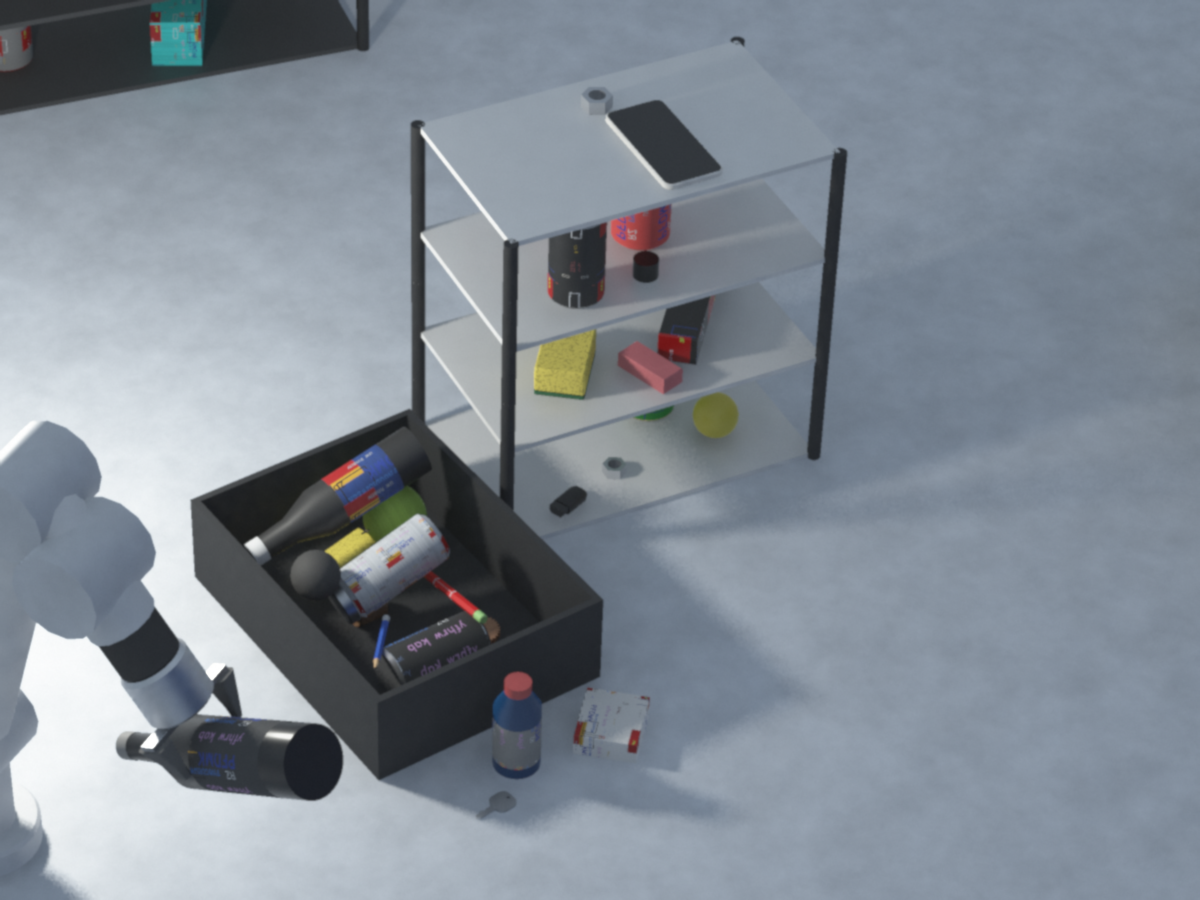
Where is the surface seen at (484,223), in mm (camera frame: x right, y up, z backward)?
(-136, 267, -4363)

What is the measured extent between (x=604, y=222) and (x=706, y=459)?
44.3cm

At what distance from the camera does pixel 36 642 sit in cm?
424.1

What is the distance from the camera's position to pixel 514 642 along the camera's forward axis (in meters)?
4.095

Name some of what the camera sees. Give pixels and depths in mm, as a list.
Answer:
- pencil [456, 597]: 4214 mm
- nut [614, 468]: 4472 mm

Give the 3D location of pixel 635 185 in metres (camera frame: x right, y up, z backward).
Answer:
(0.040, 0.298, -4.176)

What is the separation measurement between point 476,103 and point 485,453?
749 mm

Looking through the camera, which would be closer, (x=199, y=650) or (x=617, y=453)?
(x=199, y=650)

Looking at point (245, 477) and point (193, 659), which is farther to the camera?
point (245, 477)

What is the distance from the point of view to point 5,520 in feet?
11.726

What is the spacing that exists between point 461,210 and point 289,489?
0.691 metres

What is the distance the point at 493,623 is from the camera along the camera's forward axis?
4.272 meters

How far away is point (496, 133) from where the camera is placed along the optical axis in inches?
167.11

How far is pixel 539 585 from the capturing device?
4.251 m

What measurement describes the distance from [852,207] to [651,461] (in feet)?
1.979

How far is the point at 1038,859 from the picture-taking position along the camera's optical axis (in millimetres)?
4027

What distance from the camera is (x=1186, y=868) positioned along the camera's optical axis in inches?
158.41

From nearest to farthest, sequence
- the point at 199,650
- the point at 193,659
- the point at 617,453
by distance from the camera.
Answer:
the point at 193,659, the point at 199,650, the point at 617,453
